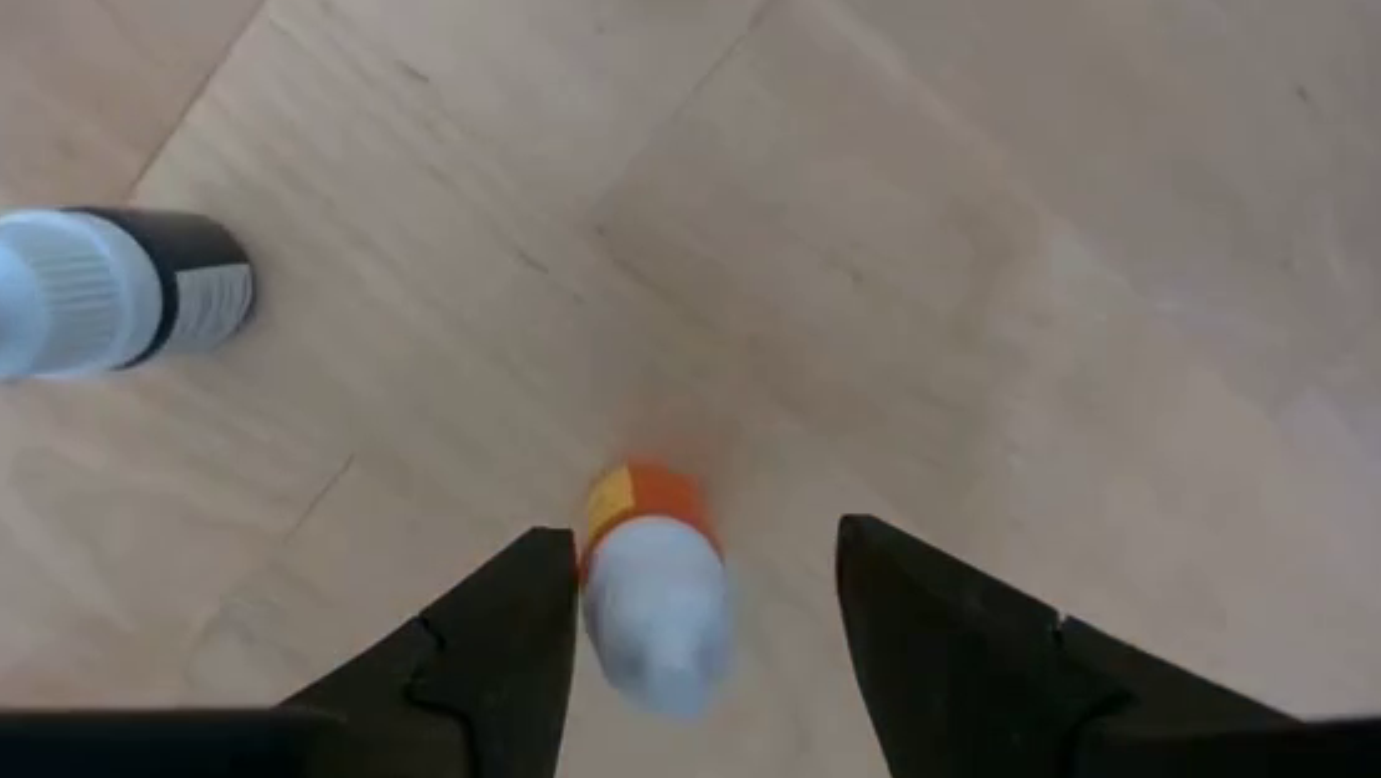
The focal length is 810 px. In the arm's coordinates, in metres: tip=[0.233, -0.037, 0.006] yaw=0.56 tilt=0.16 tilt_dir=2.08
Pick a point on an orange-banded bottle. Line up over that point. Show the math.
Orange-banded bottle: pixel (654, 577)
Going straight down, the gripper lands at: (709, 544)
Offset right in the picture ≈ -0.008 m
Offset up in the picture ≈ 0.003 m
Picture right, in the arm's axes = (cos(yaw), sin(yaw)) = (cos(0.56), sin(0.56)) = (0.847, 0.531)
Picture up, in the arm's axes = (-sin(yaw), cos(yaw)) = (-0.531, 0.847)
Move = offset right · picture right + offset up · picture up = -0.008 · (0.847, 0.531) + 0.003 · (-0.531, 0.847) = (-0.008, -0.002) m
Goal = tip + move = (0.233, -0.037) + (-0.008, -0.002) = (0.225, -0.039) m
Length of the move = √((-0.008)² + (-0.002)²) = 0.008 m
Lined up before the move (within 0.02 m)? 0.008 < 0.02, so yes
